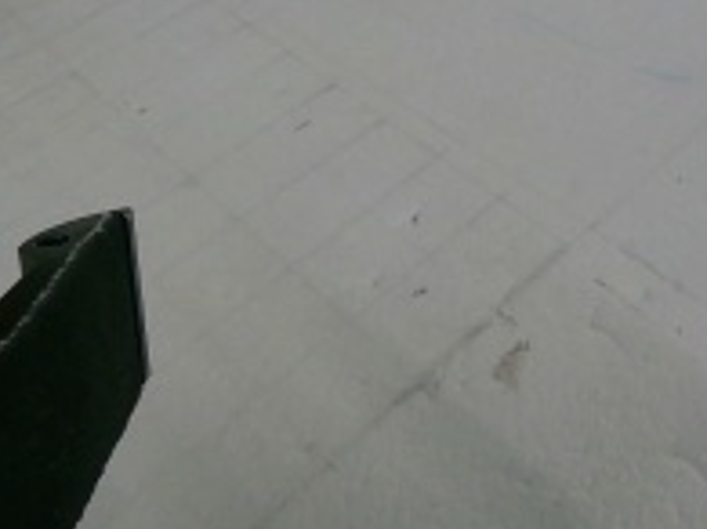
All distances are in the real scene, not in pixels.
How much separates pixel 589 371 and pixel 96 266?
0.333 ft

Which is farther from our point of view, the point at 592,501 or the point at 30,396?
the point at 592,501

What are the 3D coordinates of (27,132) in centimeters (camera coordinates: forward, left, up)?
(20.7, 8.6, 3.5)

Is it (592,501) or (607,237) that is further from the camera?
(607,237)

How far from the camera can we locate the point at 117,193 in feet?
0.628

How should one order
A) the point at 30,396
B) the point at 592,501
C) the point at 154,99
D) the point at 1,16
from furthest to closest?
the point at 1,16 > the point at 154,99 > the point at 592,501 > the point at 30,396

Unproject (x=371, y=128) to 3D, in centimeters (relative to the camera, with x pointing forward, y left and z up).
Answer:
(20.0, -0.5, 3.5)

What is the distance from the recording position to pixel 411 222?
0.180 m

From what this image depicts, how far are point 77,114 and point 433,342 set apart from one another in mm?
117

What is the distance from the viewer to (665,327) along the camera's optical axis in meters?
0.159

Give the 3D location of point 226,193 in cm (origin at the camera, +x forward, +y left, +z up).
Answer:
(18.9, 3.1, 1.7)

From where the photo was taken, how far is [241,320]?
16.7cm

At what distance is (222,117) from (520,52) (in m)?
0.083

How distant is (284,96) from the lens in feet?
0.685

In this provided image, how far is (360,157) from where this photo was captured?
7.62 inches

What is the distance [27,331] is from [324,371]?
0.294 ft

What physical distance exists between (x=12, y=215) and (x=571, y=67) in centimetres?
14.8

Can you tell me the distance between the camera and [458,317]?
0.164 m

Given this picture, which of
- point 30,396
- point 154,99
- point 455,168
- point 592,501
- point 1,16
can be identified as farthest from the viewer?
point 1,16

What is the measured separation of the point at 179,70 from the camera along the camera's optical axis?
0.219 metres

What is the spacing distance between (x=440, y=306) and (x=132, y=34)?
0.428ft

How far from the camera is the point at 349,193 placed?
0.187 meters

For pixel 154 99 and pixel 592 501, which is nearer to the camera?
pixel 592 501
